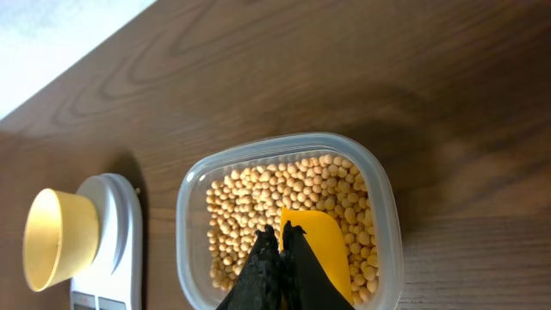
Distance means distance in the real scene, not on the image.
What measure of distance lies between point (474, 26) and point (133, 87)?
0.428m

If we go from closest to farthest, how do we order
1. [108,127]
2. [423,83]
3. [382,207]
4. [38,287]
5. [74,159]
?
[382,207]
[423,83]
[38,287]
[108,127]
[74,159]

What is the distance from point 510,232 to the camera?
168 mm

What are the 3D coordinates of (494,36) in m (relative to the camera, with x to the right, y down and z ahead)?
(0.149, -0.079, 0.186)

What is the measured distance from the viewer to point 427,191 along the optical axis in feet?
0.638

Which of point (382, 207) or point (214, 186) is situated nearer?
point (382, 207)

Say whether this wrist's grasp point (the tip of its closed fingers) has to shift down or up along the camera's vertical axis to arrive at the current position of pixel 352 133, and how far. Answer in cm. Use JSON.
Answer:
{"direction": "up", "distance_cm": 5.2}

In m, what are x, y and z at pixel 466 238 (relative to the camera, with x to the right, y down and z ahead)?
(0.125, 0.055, 0.179)

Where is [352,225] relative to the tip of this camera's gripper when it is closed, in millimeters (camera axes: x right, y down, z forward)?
(50, 10, 80)

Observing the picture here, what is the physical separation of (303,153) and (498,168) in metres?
0.124

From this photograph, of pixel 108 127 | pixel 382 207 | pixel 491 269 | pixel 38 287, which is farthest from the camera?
pixel 108 127

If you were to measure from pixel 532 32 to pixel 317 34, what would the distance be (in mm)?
154

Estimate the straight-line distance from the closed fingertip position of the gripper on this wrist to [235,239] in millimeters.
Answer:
135

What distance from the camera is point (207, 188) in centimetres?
22.8

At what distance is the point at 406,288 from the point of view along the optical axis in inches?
7.59

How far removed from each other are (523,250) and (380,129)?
4.46 inches

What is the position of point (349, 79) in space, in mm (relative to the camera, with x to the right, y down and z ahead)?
(66, -63, 238)

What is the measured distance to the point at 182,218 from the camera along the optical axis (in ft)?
0.728

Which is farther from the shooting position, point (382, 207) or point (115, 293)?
point (115, 293)

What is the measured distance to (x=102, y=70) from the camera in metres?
0.495

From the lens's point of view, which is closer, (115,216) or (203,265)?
(203,265)

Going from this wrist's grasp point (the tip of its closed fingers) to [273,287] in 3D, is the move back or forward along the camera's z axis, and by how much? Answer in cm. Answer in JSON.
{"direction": "back", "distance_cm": 3.0}

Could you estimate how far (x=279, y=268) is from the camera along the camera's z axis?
0.074 metres

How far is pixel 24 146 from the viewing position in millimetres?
665

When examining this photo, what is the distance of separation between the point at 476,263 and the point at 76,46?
66.6 cm

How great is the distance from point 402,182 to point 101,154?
1.481 feet

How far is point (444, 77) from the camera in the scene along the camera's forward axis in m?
0.198
